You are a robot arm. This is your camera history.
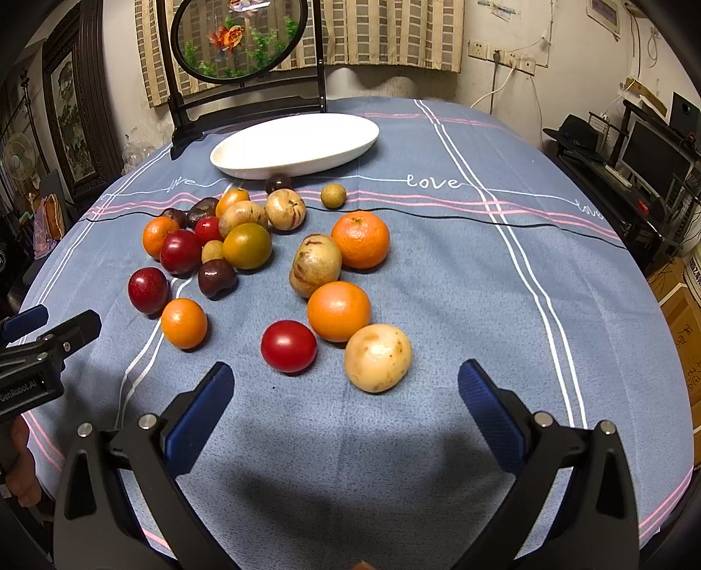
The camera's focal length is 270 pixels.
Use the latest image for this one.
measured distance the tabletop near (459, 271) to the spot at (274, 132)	41.2 cm
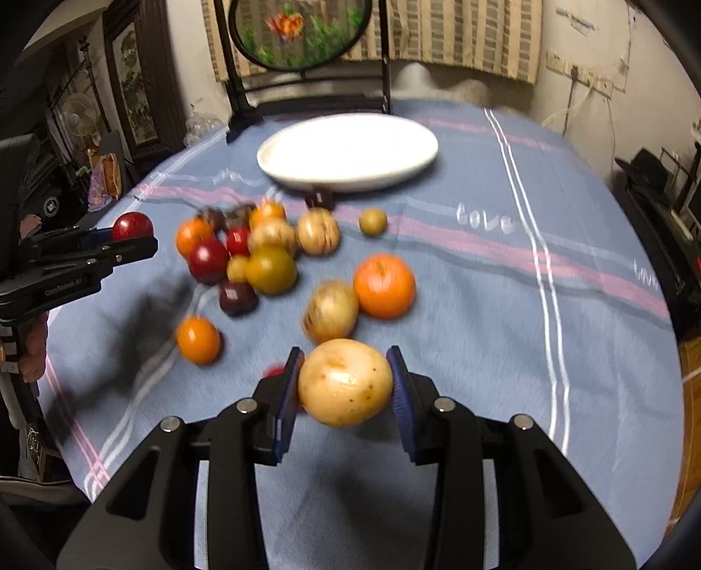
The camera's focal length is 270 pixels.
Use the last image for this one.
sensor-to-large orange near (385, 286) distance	18.0 cm
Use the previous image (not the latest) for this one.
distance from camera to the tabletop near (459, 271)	20.4 cm
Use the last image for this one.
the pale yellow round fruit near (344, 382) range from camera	9.1 cm
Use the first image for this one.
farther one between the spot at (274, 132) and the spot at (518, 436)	The spot at (274, 132)
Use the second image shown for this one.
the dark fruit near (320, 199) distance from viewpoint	27.5 cm
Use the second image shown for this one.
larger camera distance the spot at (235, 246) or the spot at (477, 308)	The spot at (235, 246)
